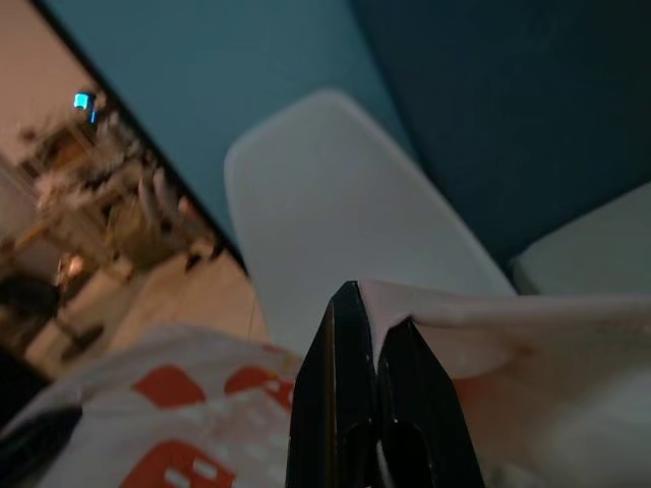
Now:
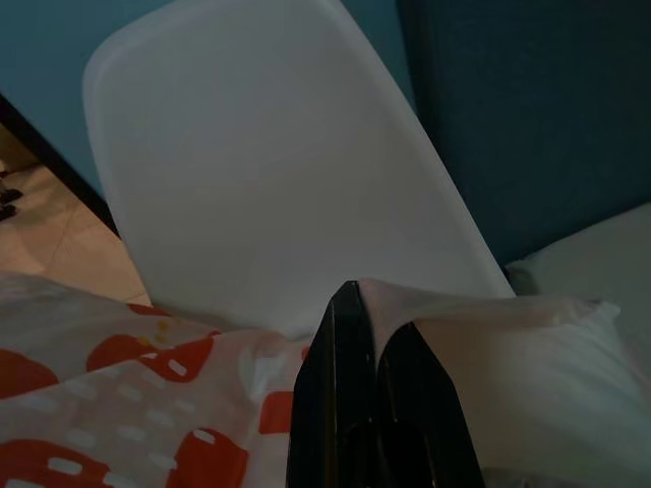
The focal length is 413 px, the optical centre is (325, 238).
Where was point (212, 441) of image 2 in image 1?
hidden
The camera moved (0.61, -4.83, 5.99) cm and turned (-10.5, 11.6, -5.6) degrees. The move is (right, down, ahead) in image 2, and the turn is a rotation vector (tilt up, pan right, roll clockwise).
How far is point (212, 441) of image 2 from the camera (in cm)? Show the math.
In image 1: hidden, so can't triangulate
Depth by eye ~ 28.0 cm
